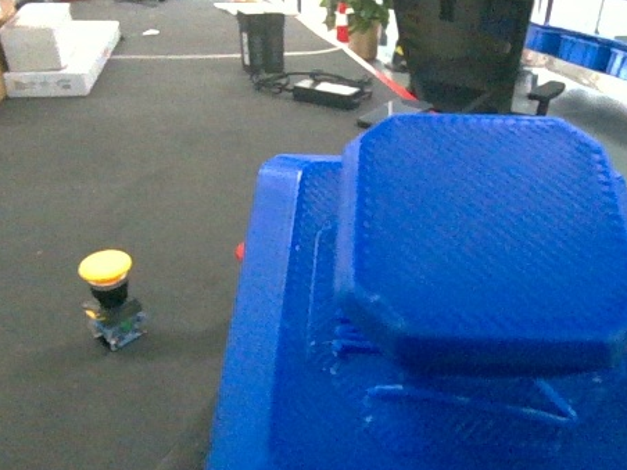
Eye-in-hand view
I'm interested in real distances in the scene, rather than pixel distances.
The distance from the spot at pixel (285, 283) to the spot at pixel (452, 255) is two centimetres.
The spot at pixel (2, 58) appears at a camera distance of one hundred nine centimetres.
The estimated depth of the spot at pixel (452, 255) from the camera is six centimetres.
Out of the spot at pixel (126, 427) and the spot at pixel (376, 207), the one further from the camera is the spot at pixel (126, 427).
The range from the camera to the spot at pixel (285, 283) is seven centimetres.
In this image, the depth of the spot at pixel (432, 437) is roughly six centimetres.
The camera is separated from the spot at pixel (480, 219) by six centimetres.
